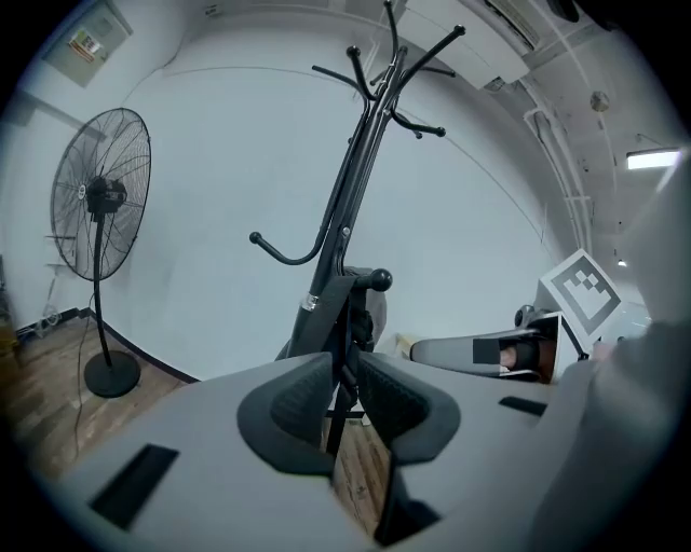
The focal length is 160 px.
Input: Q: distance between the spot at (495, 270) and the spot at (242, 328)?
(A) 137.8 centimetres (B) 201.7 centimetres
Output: (B) 201.7 centimetres
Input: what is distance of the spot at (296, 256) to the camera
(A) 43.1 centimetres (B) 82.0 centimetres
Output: (B) 82.0 centimetres
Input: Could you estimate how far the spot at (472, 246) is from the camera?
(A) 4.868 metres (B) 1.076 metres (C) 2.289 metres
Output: (B) 1.076 metres
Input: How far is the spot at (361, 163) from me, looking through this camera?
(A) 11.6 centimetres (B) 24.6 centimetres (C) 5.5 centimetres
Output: (B) 24.6 centimetres
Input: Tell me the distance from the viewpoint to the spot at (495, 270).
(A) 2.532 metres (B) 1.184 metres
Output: (B) 1.184 metres
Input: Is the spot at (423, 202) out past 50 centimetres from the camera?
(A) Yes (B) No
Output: (A) Yes
